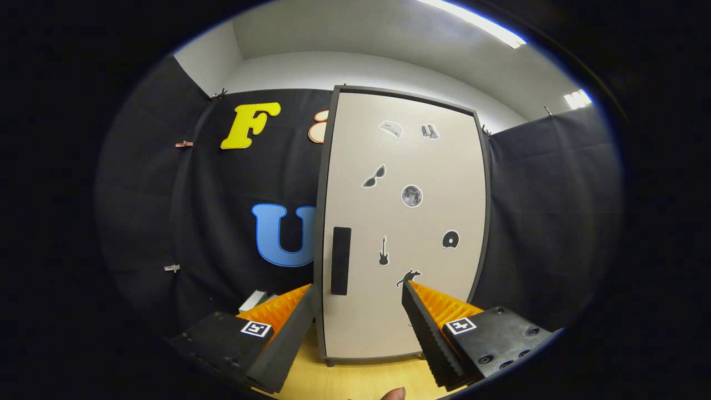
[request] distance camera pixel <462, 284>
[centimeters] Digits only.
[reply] 34.1
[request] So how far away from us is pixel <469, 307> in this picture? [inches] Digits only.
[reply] 3.4
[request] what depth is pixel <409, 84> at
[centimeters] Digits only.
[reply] 105.4
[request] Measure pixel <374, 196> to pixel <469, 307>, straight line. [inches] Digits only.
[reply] 10.4
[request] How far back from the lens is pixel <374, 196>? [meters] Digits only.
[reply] 0.327
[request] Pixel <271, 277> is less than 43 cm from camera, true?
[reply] No
